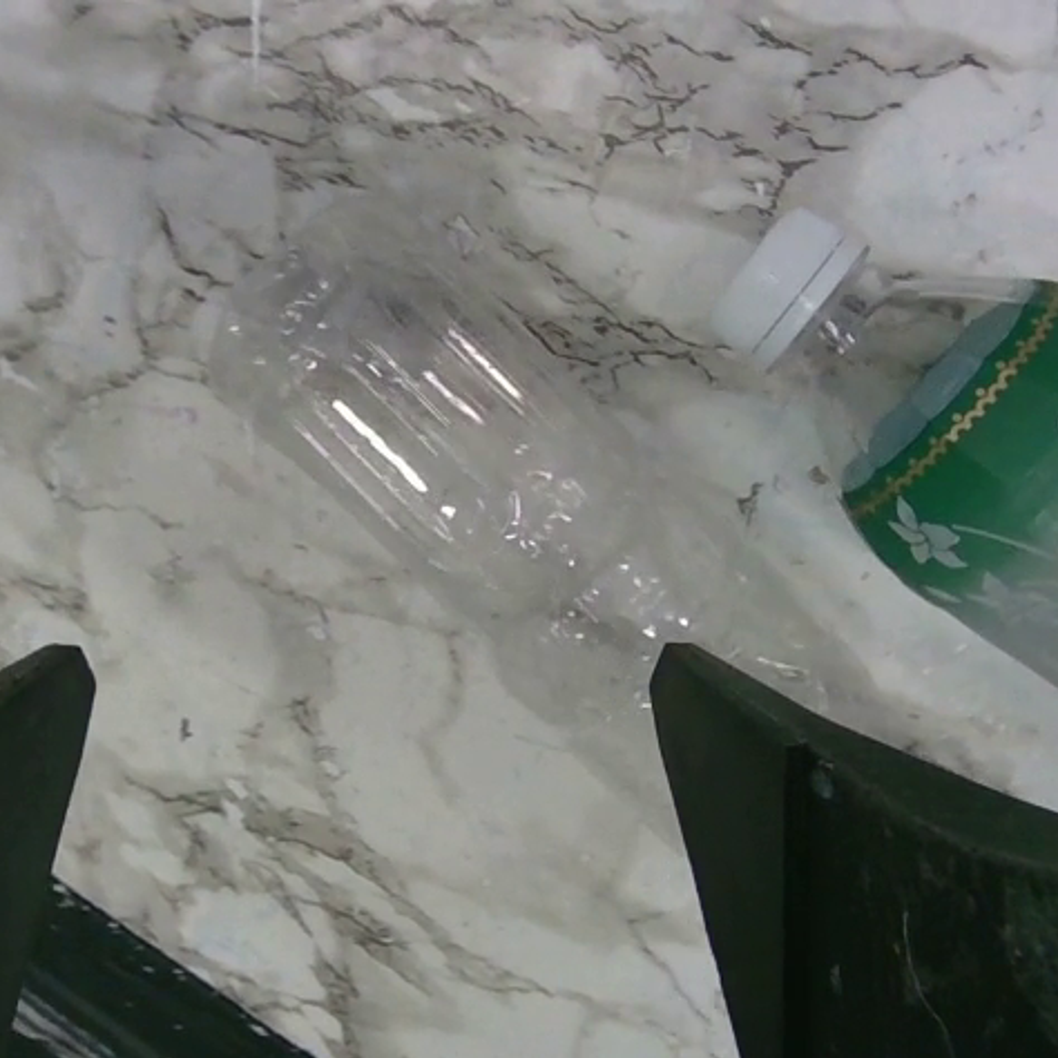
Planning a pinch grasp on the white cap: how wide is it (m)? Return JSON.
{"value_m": 0.017}
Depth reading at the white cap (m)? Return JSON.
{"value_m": 0.183}
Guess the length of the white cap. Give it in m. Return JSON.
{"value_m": 0.029}
